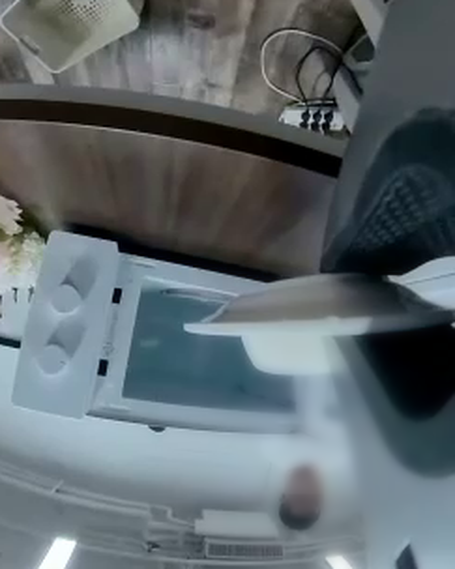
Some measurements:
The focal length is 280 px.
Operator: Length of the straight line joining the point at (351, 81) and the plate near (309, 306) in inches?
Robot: It comes to 34.6 in.
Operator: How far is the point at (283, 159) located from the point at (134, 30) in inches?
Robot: roughly 36.2 in
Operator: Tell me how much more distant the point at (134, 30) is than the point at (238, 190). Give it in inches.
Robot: Roughly 16.9 in farther from the camera.
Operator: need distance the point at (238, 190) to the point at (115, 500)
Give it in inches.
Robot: Around 152.0 in, point to point.
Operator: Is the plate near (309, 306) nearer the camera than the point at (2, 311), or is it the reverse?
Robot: The plate near (309, 306) is closer to the camera.
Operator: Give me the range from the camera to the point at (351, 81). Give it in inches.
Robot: 26.5 in or so.
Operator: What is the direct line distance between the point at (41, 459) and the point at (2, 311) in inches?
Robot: I'd say 147.0 in.
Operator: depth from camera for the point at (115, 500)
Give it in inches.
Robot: Somewhere near 107.4 in.
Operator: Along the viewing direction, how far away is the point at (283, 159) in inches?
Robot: The camera is 8.5 in from the point at (283, 159).
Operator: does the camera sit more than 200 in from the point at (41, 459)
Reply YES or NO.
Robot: NO
